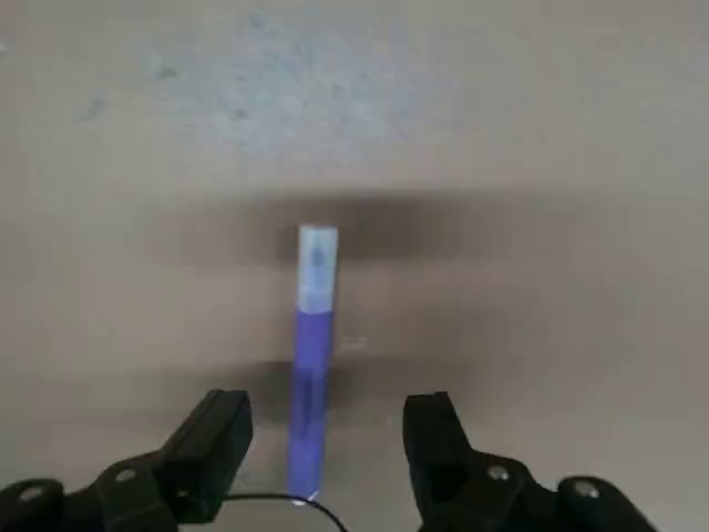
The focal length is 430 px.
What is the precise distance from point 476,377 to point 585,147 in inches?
4.38

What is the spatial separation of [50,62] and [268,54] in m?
0.084

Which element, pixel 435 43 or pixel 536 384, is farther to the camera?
pixel 536 384

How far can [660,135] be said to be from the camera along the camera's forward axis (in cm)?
17.8

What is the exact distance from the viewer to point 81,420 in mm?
200

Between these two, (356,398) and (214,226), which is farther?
(356,398)

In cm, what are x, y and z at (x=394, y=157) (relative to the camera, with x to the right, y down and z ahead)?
(1.5, -4.6, 17.7)

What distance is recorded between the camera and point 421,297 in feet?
0.626

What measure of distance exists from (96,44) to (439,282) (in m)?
0.167

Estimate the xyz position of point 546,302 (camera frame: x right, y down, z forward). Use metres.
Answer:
(0.085, 0.014, 0.193)

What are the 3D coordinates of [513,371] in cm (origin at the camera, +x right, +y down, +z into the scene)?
(7.3, 4.8, 20.1)

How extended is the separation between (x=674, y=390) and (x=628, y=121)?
0.130m

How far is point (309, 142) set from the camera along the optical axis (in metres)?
0.174

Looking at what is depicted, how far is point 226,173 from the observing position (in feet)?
0.578

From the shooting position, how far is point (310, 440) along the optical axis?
197mm

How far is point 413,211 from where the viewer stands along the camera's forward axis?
182mm

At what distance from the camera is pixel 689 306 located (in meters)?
0.196

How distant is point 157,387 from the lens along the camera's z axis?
0.197 m

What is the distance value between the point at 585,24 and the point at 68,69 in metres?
0.203

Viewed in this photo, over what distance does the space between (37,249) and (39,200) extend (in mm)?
22

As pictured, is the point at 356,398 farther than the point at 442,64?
Yes
